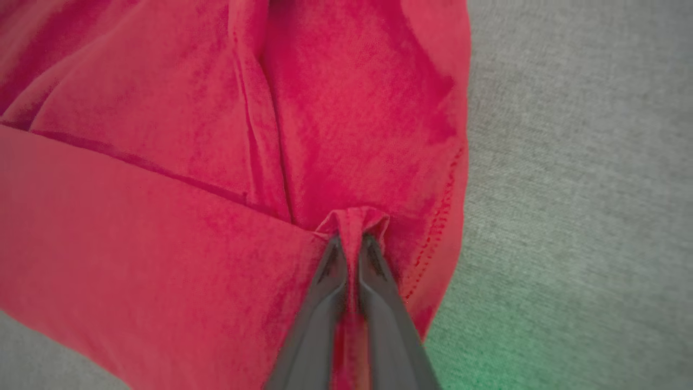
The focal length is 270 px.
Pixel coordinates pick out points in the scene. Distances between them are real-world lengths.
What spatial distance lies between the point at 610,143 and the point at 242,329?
0.496 feet

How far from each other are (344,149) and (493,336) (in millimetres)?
85

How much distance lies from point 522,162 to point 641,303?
0.197ft

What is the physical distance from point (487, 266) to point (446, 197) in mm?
28

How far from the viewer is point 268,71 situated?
0.385 feet

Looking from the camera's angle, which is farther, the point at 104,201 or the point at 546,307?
the point at 104,201

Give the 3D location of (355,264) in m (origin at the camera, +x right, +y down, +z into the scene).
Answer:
(0.003, 0.023, 0.086)

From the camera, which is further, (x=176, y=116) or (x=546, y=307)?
(x=176, y=116)

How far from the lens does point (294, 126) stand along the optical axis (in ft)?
0.363

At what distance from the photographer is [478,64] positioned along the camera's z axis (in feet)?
0.352

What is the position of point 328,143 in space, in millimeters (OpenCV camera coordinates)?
(-7, -20, 107)

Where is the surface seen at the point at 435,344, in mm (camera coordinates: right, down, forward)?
(31, 52, 92)

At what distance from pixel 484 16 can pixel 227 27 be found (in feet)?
0.382

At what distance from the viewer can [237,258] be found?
0.342ft

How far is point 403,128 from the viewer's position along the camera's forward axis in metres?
0.103

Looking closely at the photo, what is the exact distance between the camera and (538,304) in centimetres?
8.8

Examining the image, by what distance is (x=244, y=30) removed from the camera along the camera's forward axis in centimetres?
11.5

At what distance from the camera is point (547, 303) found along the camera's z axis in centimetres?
8.8

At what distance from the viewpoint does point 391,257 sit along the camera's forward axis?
0.094 m

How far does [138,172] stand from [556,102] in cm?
18.0

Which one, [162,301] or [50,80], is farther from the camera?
[50,80]
